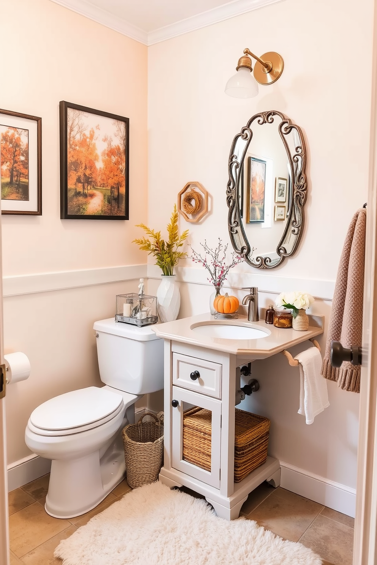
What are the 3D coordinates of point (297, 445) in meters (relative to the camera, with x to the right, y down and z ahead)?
(0.55, 0.82, 2.21)

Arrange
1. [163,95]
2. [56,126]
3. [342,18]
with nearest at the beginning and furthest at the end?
[342,18]
[56,126]
[163,95]

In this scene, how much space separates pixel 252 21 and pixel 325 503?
2.40 meters

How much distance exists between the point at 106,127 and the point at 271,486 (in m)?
2.14

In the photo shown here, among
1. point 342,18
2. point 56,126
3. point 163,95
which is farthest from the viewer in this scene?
point 163,95

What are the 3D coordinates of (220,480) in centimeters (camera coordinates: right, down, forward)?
(14, 87, 193)

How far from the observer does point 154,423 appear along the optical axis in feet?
7.93

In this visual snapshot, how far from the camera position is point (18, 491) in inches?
85.1

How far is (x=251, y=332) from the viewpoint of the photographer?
217 cm

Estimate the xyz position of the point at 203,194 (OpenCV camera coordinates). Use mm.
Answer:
(87, -497, 2482)

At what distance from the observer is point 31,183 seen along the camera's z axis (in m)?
2.15

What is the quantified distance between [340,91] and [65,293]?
167cm

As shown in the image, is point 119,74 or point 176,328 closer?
point 176,328

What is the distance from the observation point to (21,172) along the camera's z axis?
2.10 metres

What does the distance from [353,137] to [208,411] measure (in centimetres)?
143

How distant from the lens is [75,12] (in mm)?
2271

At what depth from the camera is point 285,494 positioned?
2.18 meters

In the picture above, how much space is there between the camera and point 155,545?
175 cm

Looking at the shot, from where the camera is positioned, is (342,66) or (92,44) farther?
(92,44)

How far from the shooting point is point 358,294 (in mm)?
1451

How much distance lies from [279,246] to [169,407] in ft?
3.14

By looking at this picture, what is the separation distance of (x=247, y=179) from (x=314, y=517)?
1655 millimetres
